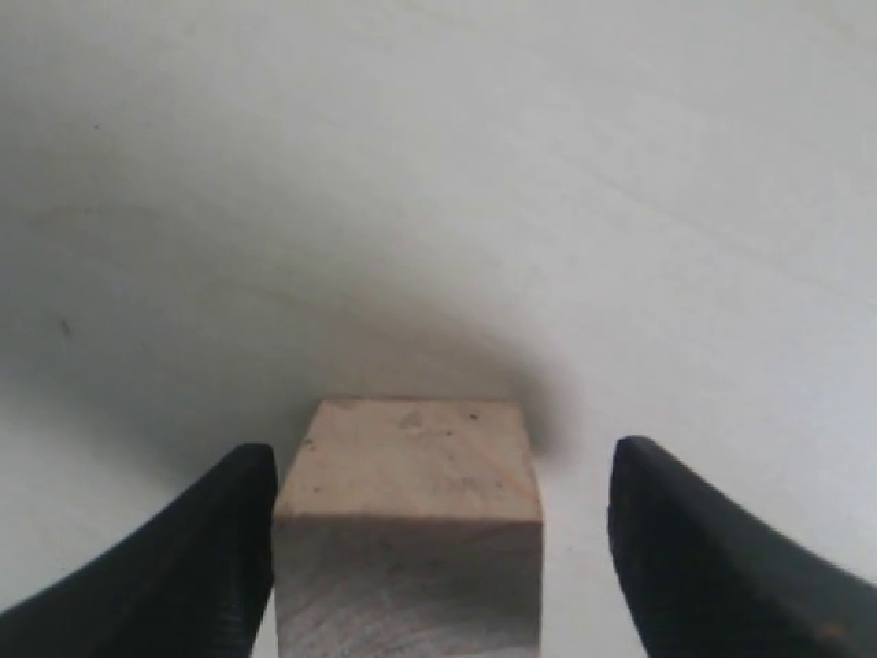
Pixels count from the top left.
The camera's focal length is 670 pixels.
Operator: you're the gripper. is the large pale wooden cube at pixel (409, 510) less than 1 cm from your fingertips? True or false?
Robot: false
